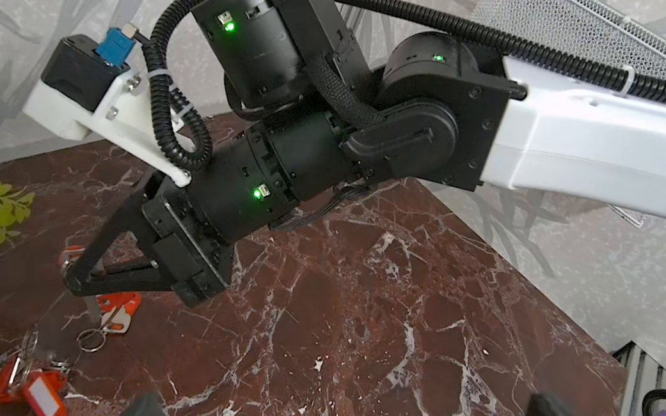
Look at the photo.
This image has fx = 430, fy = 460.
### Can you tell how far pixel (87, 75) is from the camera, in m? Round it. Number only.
0.23

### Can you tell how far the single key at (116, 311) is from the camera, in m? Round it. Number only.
0.44

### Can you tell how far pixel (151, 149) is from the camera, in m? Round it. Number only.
0.24

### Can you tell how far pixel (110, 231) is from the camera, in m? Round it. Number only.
0.27

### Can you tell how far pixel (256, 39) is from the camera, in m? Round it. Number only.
0.22

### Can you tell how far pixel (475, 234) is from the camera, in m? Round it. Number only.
0.76

